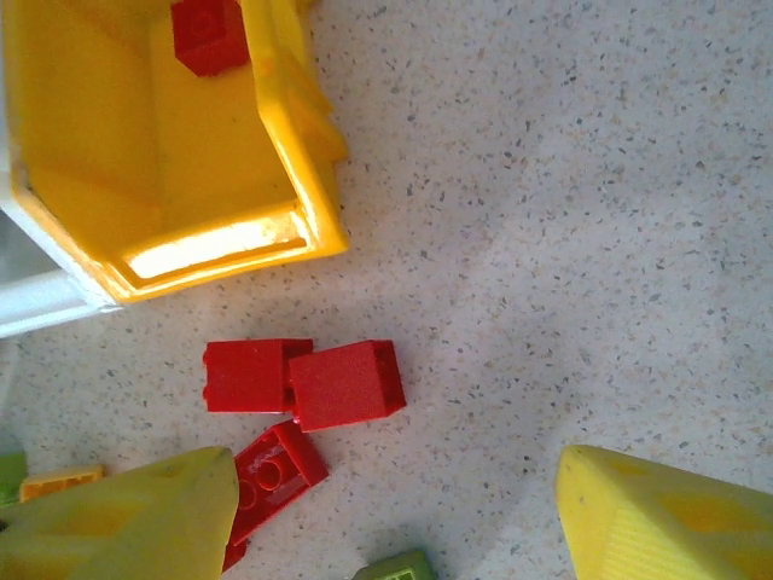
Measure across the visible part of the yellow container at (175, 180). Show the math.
Physical size ≈ 13.4 cm
Opposite edges: (13, 152), (343, 142)
Size in the image = √((343 - 13)² + (152 - 142)²) = 330 px
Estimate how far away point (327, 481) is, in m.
0.224
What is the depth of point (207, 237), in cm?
20.3
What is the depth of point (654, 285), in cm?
19.3
